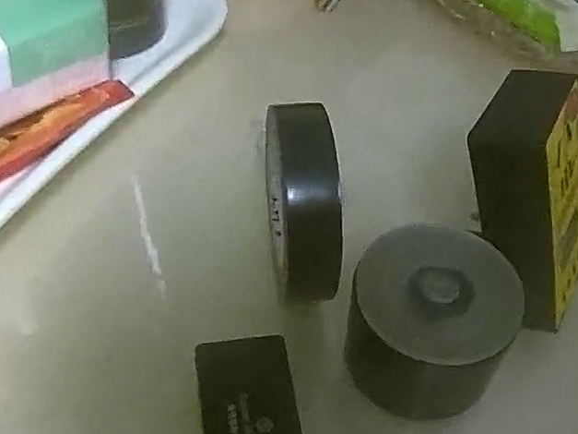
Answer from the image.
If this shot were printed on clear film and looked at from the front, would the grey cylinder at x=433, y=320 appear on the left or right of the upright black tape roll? Right
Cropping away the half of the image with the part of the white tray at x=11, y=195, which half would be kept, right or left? Right
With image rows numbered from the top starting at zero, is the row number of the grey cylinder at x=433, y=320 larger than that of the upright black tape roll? Yes
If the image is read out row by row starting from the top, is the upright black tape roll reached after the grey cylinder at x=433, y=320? No
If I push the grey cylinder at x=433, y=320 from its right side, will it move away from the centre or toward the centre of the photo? Toward the centre
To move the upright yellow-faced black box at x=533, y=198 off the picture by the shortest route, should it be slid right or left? Right
